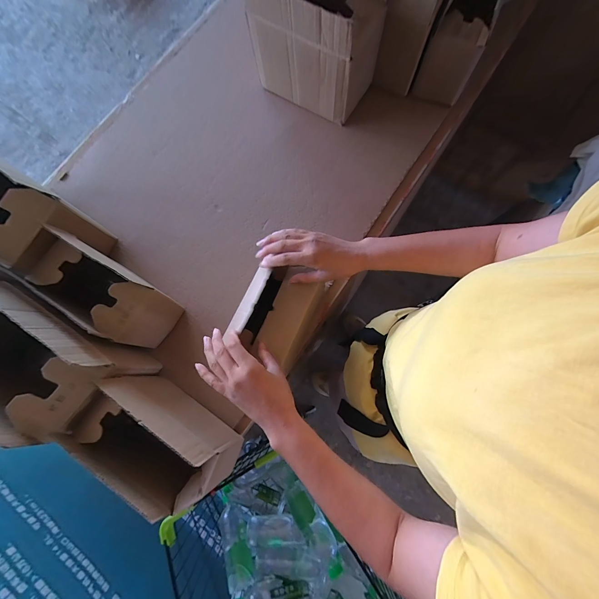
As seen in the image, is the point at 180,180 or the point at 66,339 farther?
the point at 180,180

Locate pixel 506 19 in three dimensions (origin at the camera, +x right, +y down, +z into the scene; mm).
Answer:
(427, -576, 580)

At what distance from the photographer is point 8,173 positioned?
38.0cm

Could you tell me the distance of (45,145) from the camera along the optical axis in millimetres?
1169

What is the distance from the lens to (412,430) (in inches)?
9.88

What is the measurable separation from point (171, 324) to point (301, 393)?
840 mm

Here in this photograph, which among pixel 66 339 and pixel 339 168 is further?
pixel 339 168

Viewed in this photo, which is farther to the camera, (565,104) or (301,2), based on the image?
(565,104)

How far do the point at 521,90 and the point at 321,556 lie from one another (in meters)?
1.267

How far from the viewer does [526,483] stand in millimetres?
173

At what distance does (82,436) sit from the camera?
15.06 inches

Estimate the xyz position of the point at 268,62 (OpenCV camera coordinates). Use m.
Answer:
(-0.060, -0.463, 0.552)

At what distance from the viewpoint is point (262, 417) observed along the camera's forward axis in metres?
0.343

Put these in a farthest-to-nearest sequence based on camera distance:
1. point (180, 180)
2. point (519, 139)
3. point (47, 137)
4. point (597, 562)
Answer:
1. point (47, 137)
2. point (519, 139)
3. point (180, 180)
4. point (597, 562)

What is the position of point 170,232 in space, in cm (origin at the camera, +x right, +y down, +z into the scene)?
(-27.2, -14.2, 59.3)

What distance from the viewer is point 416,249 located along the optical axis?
399mm

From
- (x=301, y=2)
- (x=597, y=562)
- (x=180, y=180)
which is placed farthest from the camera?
(x=180, y=180)

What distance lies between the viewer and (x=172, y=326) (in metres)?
0.543

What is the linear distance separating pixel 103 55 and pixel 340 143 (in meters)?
1.250

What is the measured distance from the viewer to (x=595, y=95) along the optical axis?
723 millimetres

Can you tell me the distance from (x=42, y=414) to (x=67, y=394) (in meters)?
0.032

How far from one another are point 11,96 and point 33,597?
5.395ft

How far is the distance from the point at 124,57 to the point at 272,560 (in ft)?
5.970
